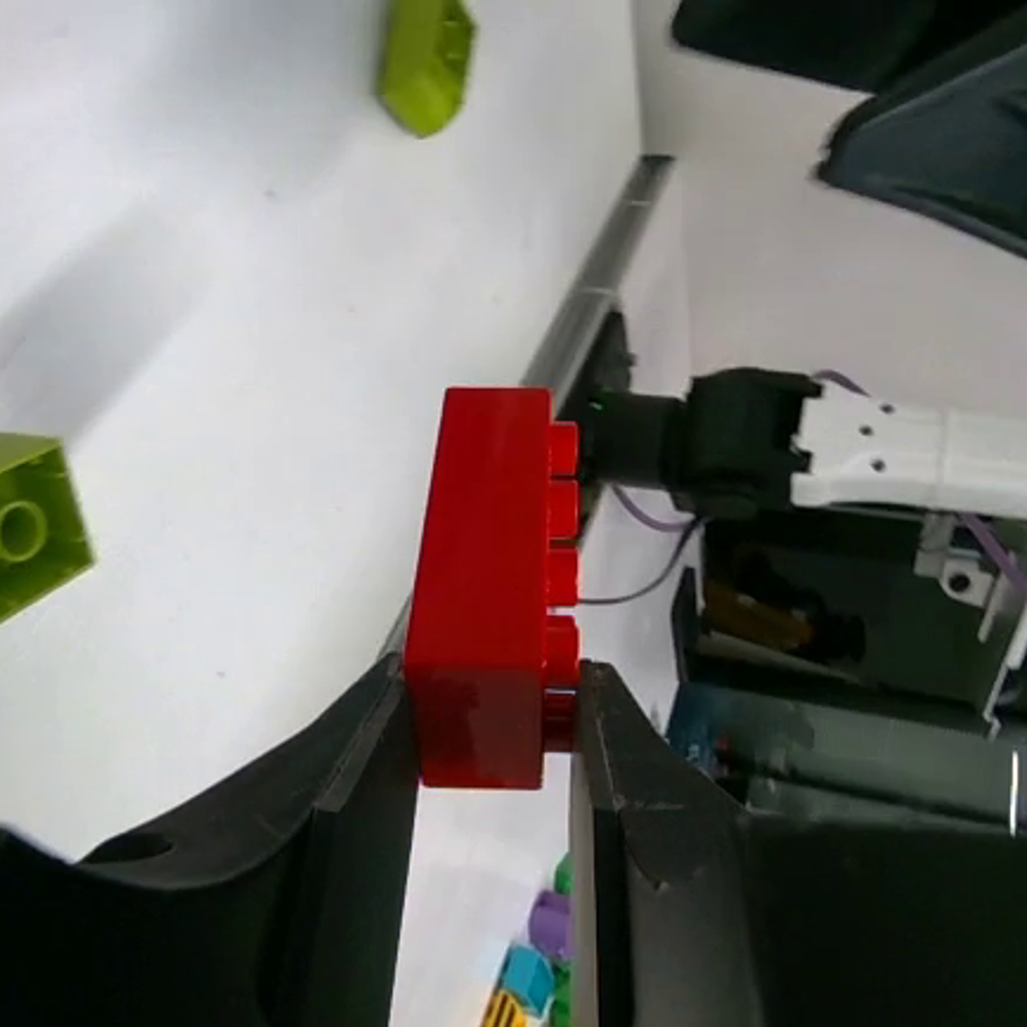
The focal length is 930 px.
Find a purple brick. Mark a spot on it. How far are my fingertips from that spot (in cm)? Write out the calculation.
Where the fingertips would meet: pixel (480, 680), depth ≈ 14.9 cm
Purple brick: pixel (552, 909), depth ≈ 71.5 cm
Ahead = object depth − fingertip depth = 71.5 − 14.9 = 56.6 cm
Right of the fingertips ≈ 3.2 cm
Down from the fingertips ≈ 24.0 cm
Distance = √(ahead² + right² + down²) = √(56.6² + 3.2² + 24.0²) = 61.6 cm
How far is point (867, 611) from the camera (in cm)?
422.8
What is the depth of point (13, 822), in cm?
24.4
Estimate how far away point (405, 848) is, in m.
0.13
